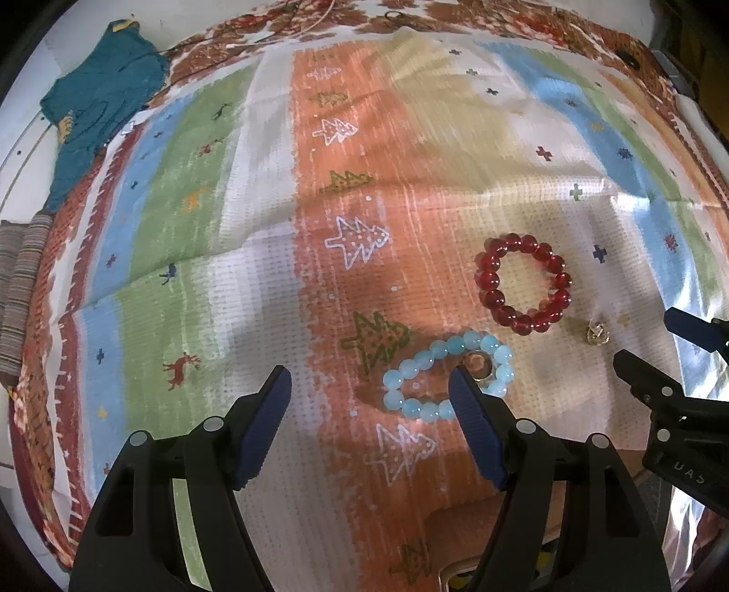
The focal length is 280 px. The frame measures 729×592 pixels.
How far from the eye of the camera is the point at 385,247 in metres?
0.185

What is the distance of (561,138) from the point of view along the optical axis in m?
0.208

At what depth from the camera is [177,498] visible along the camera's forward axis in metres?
0.128

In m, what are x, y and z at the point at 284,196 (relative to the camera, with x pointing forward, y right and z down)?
(0.207, -0.068, -0.083)

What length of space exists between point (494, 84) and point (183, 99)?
1.617 feet

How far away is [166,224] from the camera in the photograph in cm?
20.8

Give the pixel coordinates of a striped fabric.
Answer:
[20,283]

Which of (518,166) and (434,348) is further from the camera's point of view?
(518,166)

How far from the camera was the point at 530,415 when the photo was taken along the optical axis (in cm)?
14.3

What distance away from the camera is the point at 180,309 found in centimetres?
17.2

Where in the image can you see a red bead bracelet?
[522,283]

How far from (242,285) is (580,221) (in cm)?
26.6

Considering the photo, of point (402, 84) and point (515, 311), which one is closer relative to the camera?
point (515, 311)

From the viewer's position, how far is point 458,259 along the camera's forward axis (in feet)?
0.590

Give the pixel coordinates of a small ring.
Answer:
(478, 363)

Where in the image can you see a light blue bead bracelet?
(449,375)

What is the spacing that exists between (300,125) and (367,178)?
106mm

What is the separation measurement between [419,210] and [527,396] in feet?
0.475

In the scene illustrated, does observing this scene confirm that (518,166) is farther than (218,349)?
Yes

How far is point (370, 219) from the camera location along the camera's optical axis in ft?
0.615

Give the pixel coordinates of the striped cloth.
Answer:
(364, 136)

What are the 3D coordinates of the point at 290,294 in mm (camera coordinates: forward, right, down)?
(175, -51, -4)
